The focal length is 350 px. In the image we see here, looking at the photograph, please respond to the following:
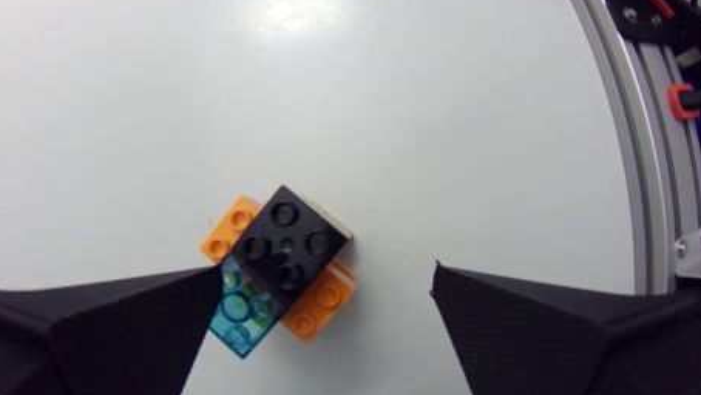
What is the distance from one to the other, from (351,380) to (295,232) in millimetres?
138

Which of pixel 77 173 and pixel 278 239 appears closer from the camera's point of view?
pixel 278 239

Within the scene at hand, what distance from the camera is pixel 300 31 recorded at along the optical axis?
23.1cm

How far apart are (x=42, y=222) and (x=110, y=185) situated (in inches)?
3.72

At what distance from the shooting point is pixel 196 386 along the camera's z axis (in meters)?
0.209

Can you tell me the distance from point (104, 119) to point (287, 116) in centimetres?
15.8

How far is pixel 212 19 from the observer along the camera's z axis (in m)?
0.234

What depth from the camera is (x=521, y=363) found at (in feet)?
0.217

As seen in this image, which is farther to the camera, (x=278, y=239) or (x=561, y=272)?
(x=561, y=272)

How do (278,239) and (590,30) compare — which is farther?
(590,30)

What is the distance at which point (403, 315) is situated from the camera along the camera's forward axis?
213 mm

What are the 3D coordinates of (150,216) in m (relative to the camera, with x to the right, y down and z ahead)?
(-0.142, 0.015, 0.221)

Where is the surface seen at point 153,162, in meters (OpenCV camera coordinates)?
(-0.142, -0.024, 0.224)

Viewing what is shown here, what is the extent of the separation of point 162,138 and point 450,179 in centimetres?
20.2

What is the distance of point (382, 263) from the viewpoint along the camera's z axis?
21.6 centimetres

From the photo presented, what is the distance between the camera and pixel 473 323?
0.090 meters

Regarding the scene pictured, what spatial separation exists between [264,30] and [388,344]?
0.773 feet

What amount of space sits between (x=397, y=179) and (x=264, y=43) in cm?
13.5

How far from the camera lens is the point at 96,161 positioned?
0.739 ft

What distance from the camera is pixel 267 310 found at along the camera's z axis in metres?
0.123

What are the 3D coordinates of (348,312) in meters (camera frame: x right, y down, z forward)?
(-0.001, 0.073, 0.214)
